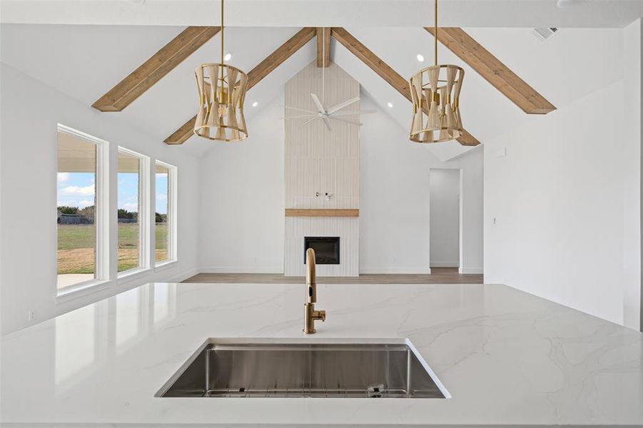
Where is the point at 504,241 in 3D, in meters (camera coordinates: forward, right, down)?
(5.59, 2.65, 0.40)

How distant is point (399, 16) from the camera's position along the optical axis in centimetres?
247

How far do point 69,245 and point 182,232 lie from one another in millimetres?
3071

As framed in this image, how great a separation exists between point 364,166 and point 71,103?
207 inches

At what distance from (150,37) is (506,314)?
402cm

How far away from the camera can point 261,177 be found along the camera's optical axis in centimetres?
794

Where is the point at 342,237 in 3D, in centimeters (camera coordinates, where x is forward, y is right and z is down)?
(737, 39, 46)

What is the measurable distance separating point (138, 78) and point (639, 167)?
447 cm

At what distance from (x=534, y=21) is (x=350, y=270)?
18.0ft

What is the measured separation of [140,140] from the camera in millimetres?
5461

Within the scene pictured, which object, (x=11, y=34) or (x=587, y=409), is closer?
(x=587, y=409)

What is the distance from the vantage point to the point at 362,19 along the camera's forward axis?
251 cm

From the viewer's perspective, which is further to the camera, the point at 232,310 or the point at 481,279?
the point at 481,279

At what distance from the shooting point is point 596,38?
10.6 feet

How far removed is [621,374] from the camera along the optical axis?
37.0 inches

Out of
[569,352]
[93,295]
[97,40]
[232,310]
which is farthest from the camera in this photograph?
[93,295]

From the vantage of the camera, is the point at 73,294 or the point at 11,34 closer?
the point at 11,34

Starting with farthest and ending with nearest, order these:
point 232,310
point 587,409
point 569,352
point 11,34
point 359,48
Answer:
1. point 359,48
2. point 11,34
3. point 232,310
4. point 569,352
5. point 587,409

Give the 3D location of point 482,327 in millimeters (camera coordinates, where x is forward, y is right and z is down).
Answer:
(1329, 554, 389)

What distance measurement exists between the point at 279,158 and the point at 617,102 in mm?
5695

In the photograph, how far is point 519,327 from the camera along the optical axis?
1.33 meters

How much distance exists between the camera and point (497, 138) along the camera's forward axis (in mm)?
5844

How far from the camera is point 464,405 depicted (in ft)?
2.63
